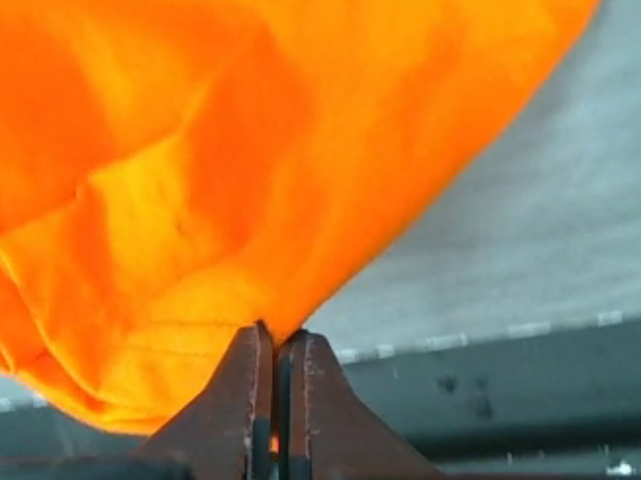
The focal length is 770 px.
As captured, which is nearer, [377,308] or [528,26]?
[528,26]

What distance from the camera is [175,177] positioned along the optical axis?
20.1 cm

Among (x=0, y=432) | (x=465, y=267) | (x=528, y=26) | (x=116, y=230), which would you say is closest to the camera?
(x=116, y=230)

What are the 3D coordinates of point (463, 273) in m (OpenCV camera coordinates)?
(0.049, 0.012, 0.264)

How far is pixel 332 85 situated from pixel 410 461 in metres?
0.184

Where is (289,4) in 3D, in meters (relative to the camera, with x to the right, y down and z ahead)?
(-0.011, -0.080, 0.265)

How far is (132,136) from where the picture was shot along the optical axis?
0.213m

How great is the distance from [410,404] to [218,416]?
187 millimetres

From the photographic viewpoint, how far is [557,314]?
253 mm

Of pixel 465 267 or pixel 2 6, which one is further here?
pixel 465 267

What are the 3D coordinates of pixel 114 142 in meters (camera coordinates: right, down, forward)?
(-0.057, -0.027, 0.210)

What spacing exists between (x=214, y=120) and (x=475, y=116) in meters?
0.081

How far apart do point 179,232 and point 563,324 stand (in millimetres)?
132

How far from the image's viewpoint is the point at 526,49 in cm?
23.7

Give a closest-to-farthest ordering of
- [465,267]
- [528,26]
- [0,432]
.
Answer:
[528,26] < [465,267] < [0,432]

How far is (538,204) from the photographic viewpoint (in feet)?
0.830

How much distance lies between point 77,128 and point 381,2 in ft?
0.367

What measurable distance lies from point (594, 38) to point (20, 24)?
0.170 meters

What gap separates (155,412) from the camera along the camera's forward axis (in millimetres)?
167

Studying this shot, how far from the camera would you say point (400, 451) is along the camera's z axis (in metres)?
0.090

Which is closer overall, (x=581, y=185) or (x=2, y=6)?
(x=2, y=6)

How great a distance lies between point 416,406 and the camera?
278 mm

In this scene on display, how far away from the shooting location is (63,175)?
0.197m
